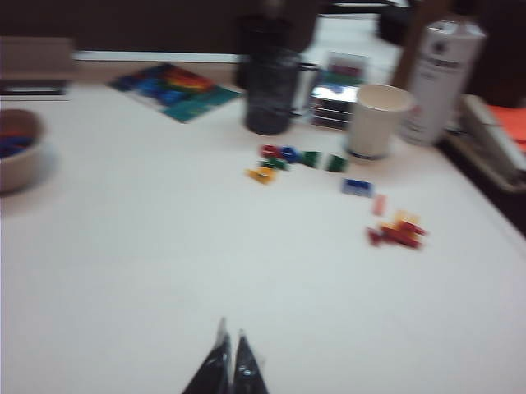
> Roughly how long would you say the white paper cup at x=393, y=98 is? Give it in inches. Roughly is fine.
approximately 4 inches
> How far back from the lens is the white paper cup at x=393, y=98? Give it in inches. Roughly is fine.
approximately 18 inches
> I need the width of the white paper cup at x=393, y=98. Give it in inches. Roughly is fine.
approximately 2 inches
